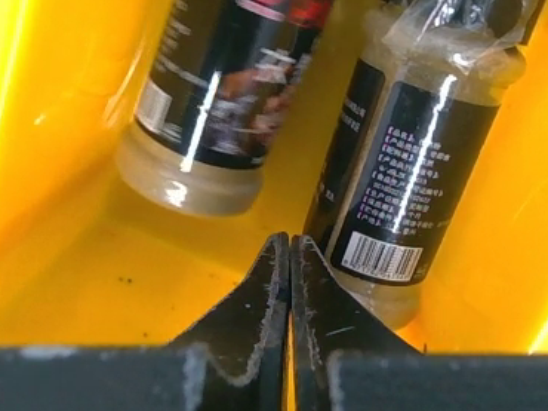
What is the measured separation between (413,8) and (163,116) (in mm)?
66

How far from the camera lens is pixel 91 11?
0.123 metres

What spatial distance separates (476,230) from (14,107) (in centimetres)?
11.4

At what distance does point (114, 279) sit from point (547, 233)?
11.8cm

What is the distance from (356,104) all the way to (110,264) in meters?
0.089

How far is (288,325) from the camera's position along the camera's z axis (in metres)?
0.094

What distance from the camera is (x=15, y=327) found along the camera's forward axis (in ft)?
0.464

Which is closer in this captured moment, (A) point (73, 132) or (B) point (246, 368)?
(B) point (246, 368)

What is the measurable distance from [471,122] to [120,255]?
0.365 feet

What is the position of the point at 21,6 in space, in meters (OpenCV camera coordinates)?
(-0.042, -0.033, 0.095)

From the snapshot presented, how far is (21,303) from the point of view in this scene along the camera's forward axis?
0.480ft

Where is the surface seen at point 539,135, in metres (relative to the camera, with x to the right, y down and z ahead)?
(0.065, -0.017, 0.138)

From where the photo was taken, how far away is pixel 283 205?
183mm

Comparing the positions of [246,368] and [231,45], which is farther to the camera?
[231,45]

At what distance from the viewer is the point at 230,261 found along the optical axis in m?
0.193

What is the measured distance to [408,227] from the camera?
0.471 feet

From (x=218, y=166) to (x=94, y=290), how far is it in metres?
0.053

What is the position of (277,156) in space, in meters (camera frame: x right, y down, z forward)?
(0.001, -0.015, 0.179)

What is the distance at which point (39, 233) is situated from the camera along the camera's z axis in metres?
0.145

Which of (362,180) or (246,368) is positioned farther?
(362,180)

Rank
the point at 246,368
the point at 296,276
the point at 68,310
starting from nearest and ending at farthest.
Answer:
the point at 246,368 < the point at 296,276 < the point at 68,310

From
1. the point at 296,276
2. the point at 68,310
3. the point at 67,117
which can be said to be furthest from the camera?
the point at 68,310

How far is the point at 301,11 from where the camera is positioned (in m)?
0.136
